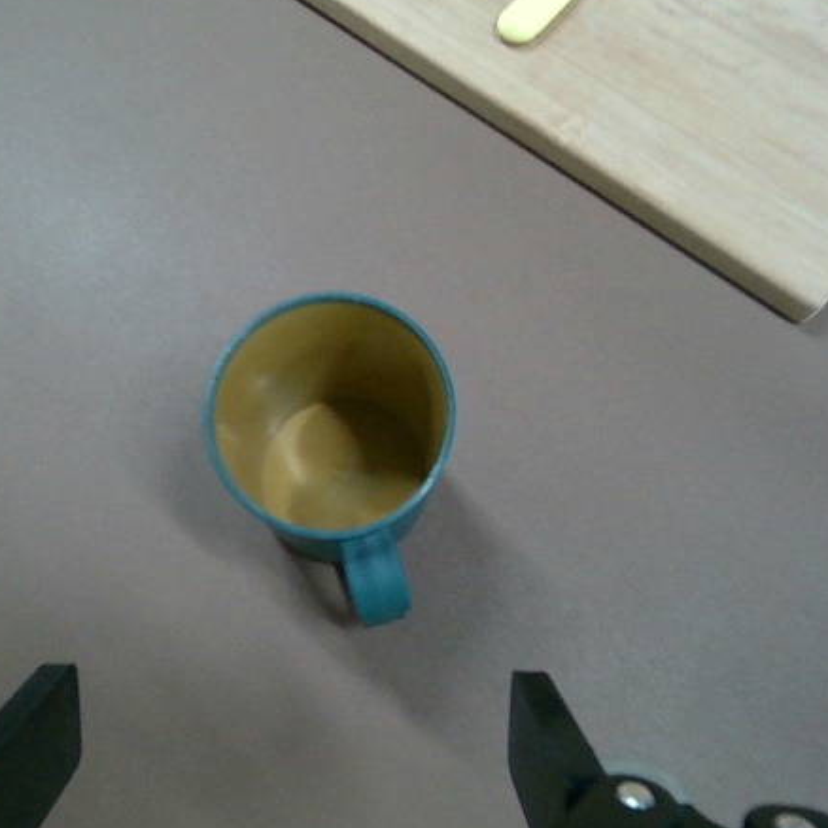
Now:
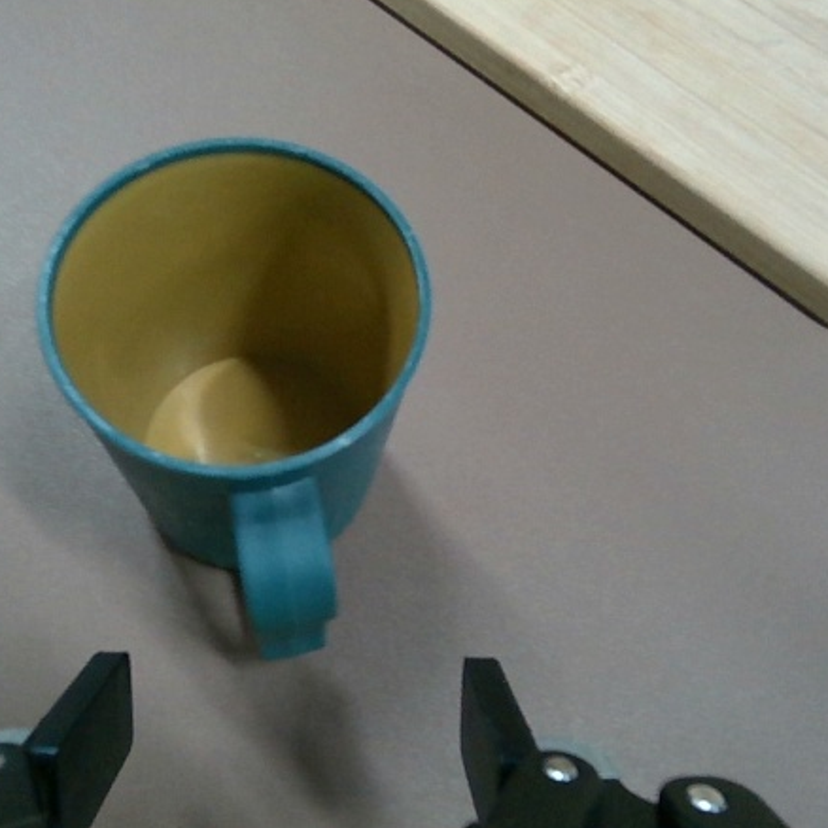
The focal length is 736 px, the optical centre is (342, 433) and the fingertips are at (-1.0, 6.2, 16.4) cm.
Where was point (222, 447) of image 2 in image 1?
[317, 473]
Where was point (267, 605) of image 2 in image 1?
[368, 608]
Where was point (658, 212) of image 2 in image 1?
[647, 234]
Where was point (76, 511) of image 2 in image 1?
[222, 529]
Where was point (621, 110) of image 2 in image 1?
[612, 153]
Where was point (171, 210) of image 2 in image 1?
[274, 340]
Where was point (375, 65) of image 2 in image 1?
[404, 128]
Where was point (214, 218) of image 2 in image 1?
[302, 336]
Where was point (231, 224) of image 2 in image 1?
[313, 336]
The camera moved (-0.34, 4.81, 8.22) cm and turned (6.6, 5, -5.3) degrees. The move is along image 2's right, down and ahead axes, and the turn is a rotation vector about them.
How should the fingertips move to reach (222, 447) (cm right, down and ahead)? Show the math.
Match in image 1: (317, 473)
Lens distortion: small
Corrected for the turn = (317, 473) rotated by (-6.6, -5, 5.3) degrees = (244, 554)
Disparity in y = 554 - 447 = 107 px
Pixels from centre = 554 - 433 = 121 px
Depth = (focal length * move down - pixels from centre * move ahead) / disparity = (736 * 4.81 - 121 * 8.22) / 107 = (3540.16 - 994.62) / 107 = 2545.54 / 107 = 23.8 cm
Right of the camera = (x - centre x) * depth / focal length = (222 - 342) * 23.8 / 736 = -3.9 cm
Down from the camera = (y - centre y) * depth / focal length = (447 - 433) * 23.8 / 736 = 0.5 cm
Offset = (right, down, depth) - fingertips = (-3.9, 0.5, 23.8) - (-1.0, 6.2, 16.4) = (-2.9, -5.7, 7.4) cm
Between the fingers? no
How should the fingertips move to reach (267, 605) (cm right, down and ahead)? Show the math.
Match in image 1: (368, 608)
Lens distortion: small
Corrected for the turn = (368, 608) rotated by (-6.6, -5, 5.3) degrees = (283, 700)
Disparity in y = 700 - 605 = 95 px
Pixels from centre = 700 - 433 = 267 px
Depth = (focal length * move down - pixels from centre * move ahead) / disparity = (736 * 4.81 - 267 * 8.22) / 95 = (3540.16 - 2194.74) / 95 = 1345.42 / 95 = 14.2 cm
Right of the camera = (x - centre x) * depth / focal length = (267 - 342) * 14.2 / 736 = -1.4 cm
Down from the camera = (y - centre y) * depth / focal length = (605 - 433) * 14.2 / 736 = 3.3 cm
Offset = (right, down, depth) - fingertips = (-1.4, 3.3, 14.2) - (-1.0, 6.2, 16.4) = (-0.4, -2.9, -2.2) cm
Between the fingers? no
